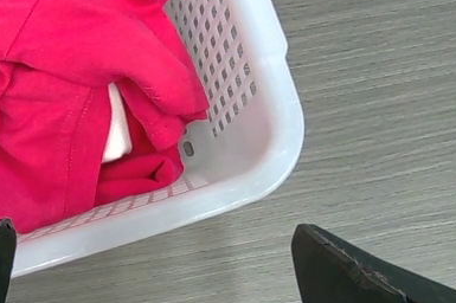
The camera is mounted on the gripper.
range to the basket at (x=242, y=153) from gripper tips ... 0.107 meters
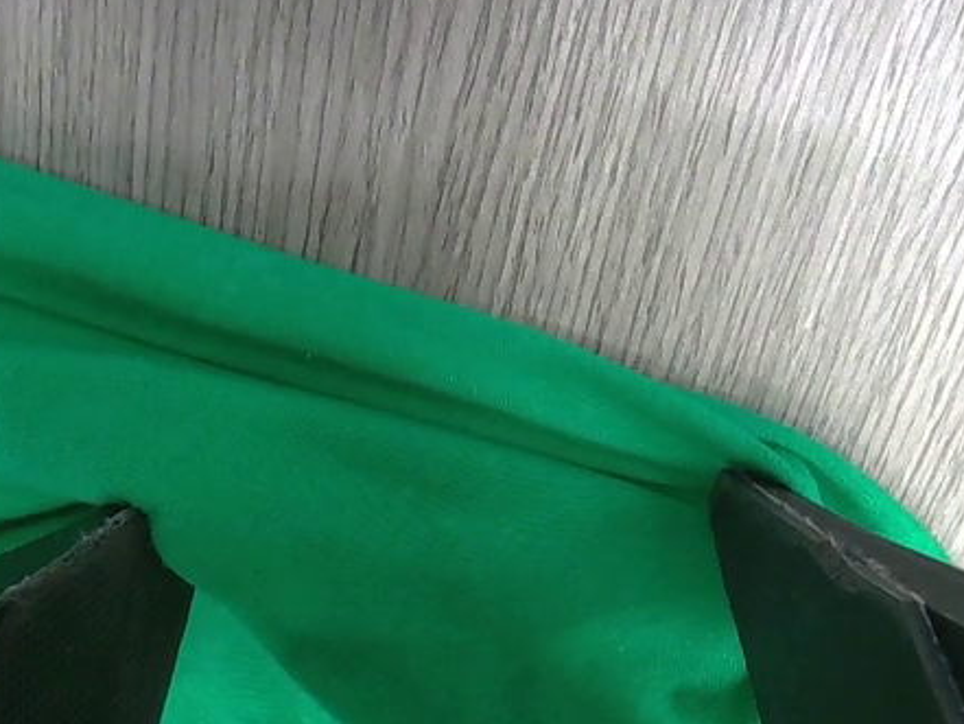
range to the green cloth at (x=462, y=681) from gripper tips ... 0.036 meters
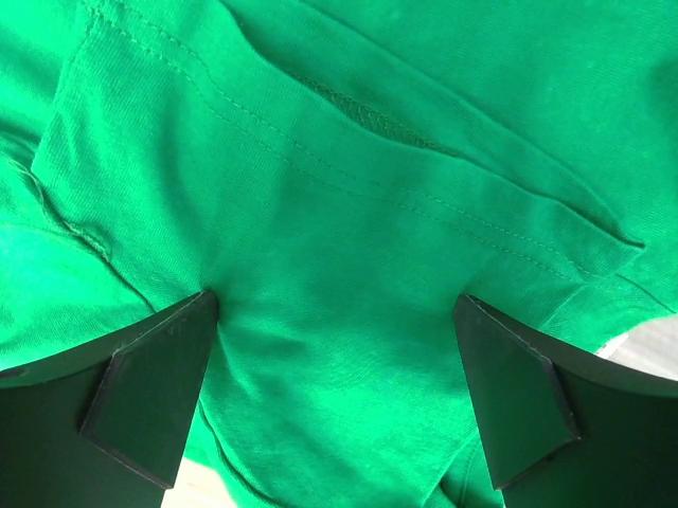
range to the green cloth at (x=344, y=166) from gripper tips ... 0.051 meters
